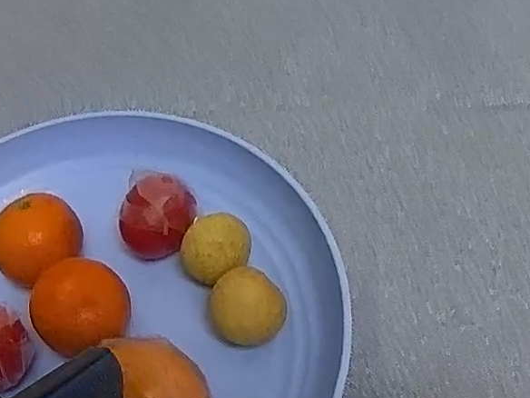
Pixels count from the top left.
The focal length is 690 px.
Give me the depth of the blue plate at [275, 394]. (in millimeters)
222 millimeters
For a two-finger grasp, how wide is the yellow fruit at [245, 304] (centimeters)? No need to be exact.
3 centimeters
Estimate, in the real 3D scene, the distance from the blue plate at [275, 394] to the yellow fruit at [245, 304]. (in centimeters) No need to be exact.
3 centimeters
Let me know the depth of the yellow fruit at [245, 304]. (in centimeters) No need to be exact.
23 centimeters
